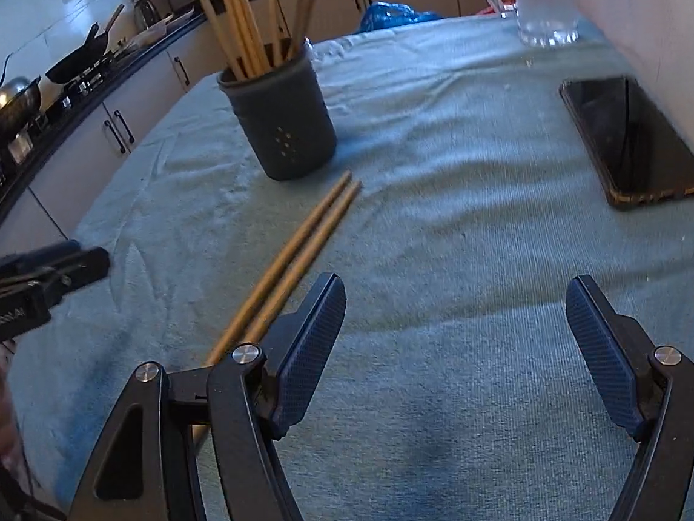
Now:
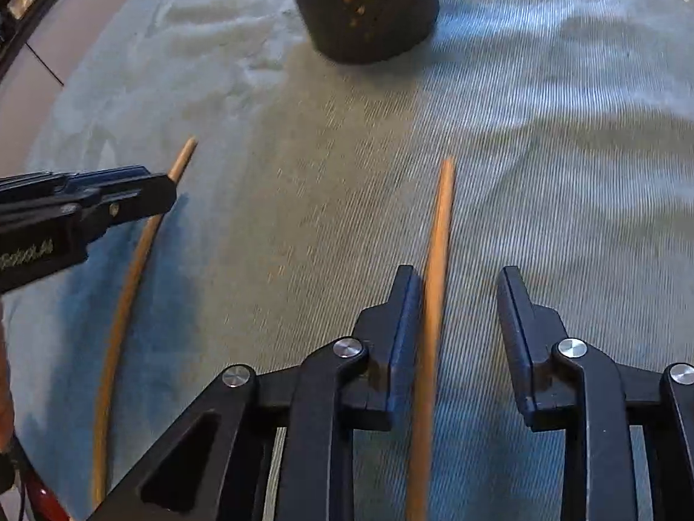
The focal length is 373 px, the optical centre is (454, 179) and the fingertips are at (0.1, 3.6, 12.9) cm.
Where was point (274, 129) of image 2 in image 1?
[246, 222]
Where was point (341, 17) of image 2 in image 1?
[276, 150]
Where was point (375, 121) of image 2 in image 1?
[301, 206]
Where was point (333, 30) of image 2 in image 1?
[273, 159]
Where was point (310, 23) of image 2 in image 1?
[261, 158]
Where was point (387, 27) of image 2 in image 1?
[304, 154]
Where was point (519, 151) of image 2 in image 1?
[378, 203]
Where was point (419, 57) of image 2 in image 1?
[326, 170]
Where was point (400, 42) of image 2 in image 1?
[314, 163]
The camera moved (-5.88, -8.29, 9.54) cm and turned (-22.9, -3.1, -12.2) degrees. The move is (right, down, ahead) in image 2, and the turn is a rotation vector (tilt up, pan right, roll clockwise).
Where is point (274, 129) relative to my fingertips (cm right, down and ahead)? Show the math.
Match in image 1: (246, 222)
Lens distortion: large, but it has little effect on this depth
Without the rotation = (246, 222) rotated by (22.9, 3.1, 12.2) degrees = (272, 26)
Parallax in y = 26 - 129 = -103 px
Pixels from centre = 26 - 179 = -153 px
Depth = (focal length * move down - pixels from centre * move ahead) / parallax = (373 * (-8.29) - (-153) * 9.54) / (-103) = (-3092.17 - (-1459.62)) / (-103) = -1632.55 / (-103) = 15.8 cm
Right of the camera ~ -8.4 cm
Down from the camera ~ -2.3 cm
Offset = (right, down, depth) - fingertips = (-8.4, -2.3, 15.8) - (0.1, 3.6, 12.9) = (-8.5, -5.9, 2.9) cm
Would the fingertips close on that exact spot? no
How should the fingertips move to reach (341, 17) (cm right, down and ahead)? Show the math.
Match in image 1: (276, 150)
Lens distortion: too large to triangulate
Estimated depth ~ 15.2 cm
Right of the camera ~ -5.1 cm
Down from the camera ~ -7.3 cm
Offset = (right, down, depth) - fingertips = (-5.1, -7.3, 15.2) - (0.1, 3.6, 12.9) = (-5.2, -10.9, 2.3) cm
Would the fingertips close on that exact spot? no
